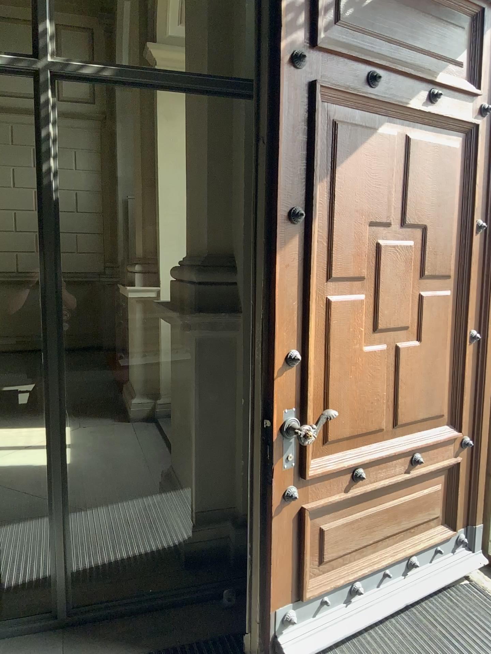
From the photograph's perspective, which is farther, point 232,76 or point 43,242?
point 232,76

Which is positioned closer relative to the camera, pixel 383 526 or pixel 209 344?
pixel 383 526

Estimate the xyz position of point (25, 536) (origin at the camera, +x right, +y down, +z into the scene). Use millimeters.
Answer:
(-1247, 1236, 3105)

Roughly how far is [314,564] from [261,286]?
116 cm

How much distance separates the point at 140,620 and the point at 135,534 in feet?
2.45

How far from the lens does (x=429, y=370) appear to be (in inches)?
97.9

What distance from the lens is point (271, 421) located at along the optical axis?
2.00 meters

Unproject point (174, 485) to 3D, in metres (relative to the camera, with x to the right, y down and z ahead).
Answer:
(-0.44, 1.04, 3.42)

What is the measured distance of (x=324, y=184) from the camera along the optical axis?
2.01 meters

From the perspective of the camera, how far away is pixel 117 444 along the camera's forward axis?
4.62m

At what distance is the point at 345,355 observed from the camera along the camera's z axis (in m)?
2.17

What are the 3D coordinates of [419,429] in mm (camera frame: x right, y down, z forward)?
(794, 497, 2473)

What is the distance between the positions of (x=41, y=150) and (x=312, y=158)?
1074 mm

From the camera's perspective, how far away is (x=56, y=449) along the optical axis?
89.3 inches

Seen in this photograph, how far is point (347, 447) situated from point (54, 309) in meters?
1.34

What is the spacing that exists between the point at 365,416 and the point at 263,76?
1375mm

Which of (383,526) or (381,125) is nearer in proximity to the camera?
(381,125)

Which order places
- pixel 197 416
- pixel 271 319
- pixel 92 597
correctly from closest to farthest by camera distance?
pixel 271 319 → pixel 92 597 → pixel 197 416

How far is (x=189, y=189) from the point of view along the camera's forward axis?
10.5 feet

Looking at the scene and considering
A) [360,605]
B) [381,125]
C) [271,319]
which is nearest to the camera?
[271,319]

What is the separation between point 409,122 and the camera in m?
2.23

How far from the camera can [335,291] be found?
210cm

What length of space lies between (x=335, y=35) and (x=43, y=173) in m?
1.23
